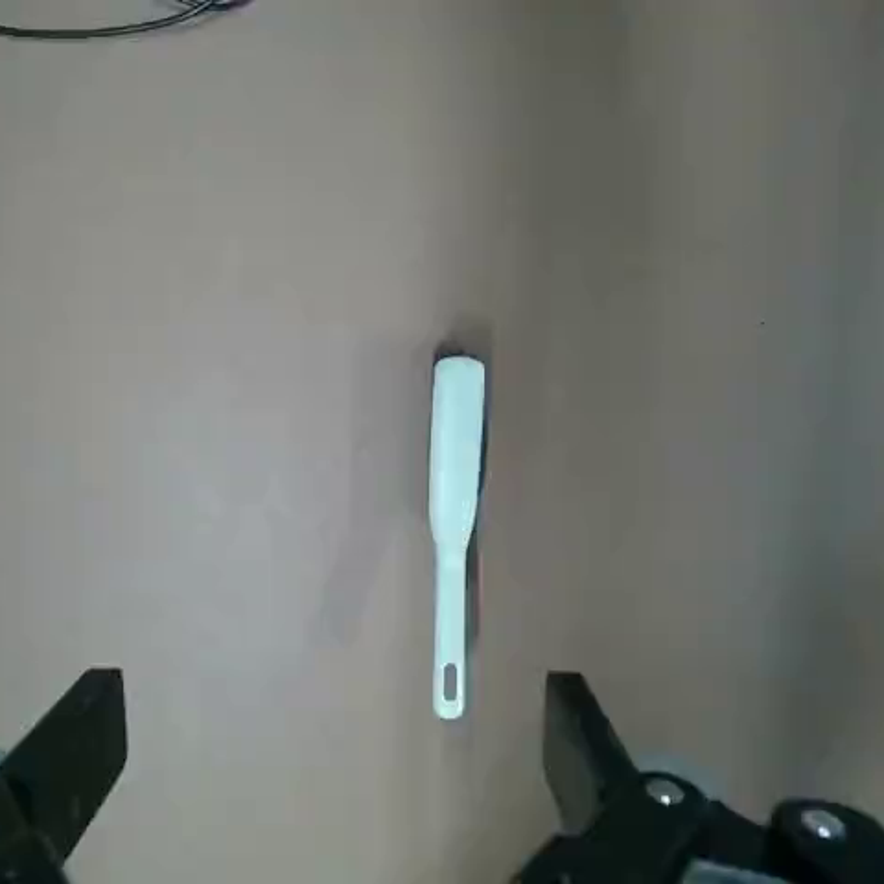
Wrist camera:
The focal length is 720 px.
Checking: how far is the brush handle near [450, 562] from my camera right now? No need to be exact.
0.55 meters.
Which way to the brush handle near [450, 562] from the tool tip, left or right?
Right.
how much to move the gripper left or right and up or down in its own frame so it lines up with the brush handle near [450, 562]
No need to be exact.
Right by 0.06 meters; down by 0.08 meters.
